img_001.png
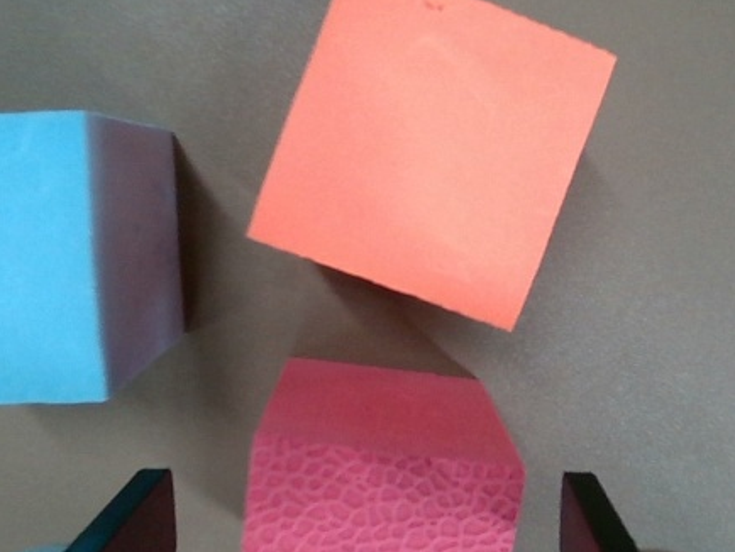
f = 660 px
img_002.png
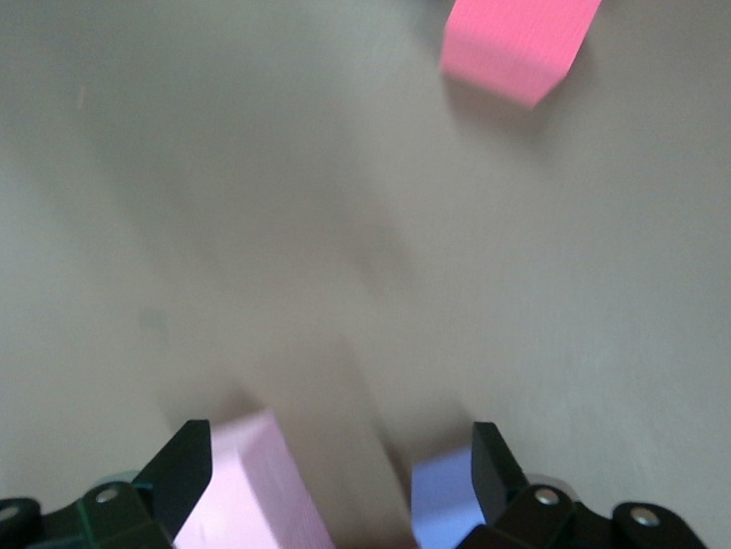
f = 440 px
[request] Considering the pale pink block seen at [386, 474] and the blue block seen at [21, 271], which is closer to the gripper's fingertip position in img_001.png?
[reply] The pale pink block
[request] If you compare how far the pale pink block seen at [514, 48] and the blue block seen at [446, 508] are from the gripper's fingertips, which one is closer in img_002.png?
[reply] The blue block
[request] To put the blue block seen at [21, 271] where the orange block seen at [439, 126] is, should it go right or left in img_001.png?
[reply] Right
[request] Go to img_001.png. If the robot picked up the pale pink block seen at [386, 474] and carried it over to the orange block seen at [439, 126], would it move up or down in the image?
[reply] Up
